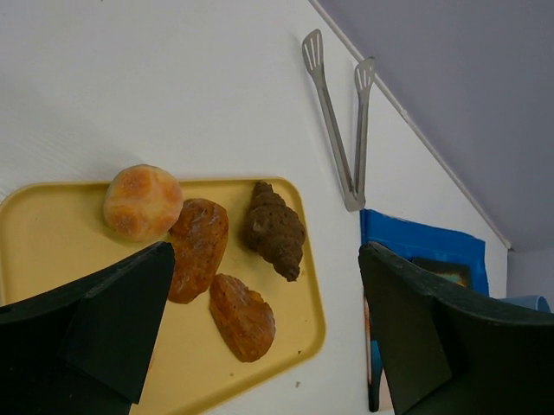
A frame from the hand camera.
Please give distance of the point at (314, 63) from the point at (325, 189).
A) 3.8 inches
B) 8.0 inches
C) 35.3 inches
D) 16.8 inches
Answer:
B) 8.0 inches
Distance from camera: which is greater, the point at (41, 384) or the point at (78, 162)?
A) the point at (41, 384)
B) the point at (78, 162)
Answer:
B) the point at (78, 162)
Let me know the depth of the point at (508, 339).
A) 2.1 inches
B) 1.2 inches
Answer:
A) 2.1 inches
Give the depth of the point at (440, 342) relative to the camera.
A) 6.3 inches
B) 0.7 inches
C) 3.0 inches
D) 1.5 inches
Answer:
C) 3.0 inches
